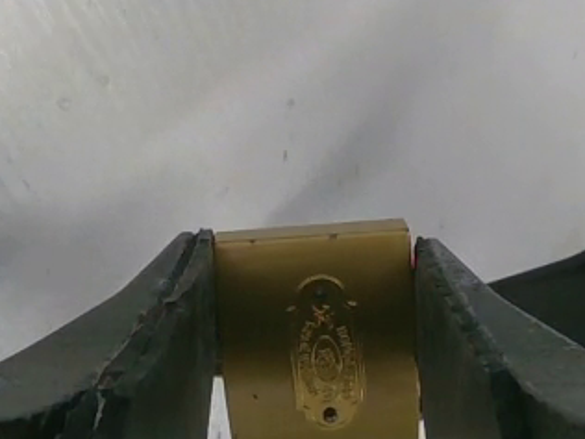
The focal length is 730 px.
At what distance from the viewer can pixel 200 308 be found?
0.122m

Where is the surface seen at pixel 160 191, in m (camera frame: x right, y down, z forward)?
(-0.036, -0.008, 0.198)

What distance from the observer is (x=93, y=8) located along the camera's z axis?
0.581ft

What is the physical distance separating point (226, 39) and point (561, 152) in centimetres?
22.5

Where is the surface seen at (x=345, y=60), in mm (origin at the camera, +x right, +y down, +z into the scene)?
(18, -54, 244)

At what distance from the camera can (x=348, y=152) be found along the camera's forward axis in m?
0.250

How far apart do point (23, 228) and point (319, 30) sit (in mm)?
113

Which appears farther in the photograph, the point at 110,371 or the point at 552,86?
the point at 552,86

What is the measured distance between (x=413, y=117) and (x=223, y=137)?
0.093 metres

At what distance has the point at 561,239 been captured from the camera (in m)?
0.377

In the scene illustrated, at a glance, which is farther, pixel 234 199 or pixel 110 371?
pixel 234 199

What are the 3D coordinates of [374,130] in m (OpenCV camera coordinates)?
(0.030, -0.032, 0.259)

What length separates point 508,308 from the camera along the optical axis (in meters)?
0.102

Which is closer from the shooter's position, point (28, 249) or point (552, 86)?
point (28, 249)

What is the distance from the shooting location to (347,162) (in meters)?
0.250

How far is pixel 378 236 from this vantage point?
5.63 inches

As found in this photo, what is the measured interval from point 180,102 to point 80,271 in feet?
0.171

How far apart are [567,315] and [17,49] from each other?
0.458 ft

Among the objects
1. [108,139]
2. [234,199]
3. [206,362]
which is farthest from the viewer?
[234,199]

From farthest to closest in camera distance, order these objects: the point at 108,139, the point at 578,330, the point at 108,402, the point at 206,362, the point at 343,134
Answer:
the point at 343,134 > the point at 108,139 > the point at 578,330 > the point at 206,362 > the point at 108,402

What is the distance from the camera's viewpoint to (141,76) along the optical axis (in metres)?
0.189

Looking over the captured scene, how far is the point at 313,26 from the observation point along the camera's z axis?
23.1 centimetres

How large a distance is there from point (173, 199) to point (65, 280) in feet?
0.119
